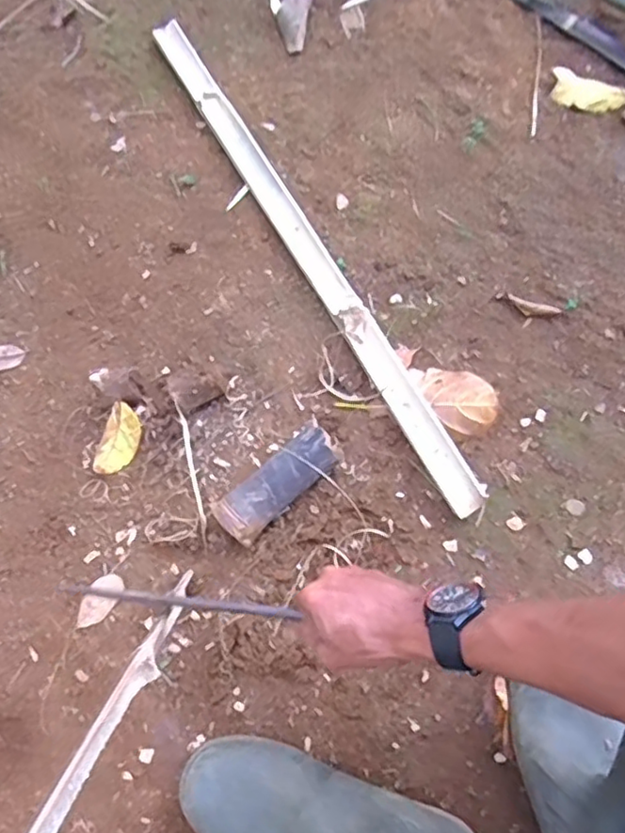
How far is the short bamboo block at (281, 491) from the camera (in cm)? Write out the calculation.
Edges: (225, 531), (329, 438)
Physical size ≈ 14.4 cm
Size in the image = √((329 - 225)² + (531 - 438)²) = 140 px
Focal length ≈ 640 px
Depth = focal length · physical size / size in the image = 640 · 14.4 / 140 = 65.8 cm
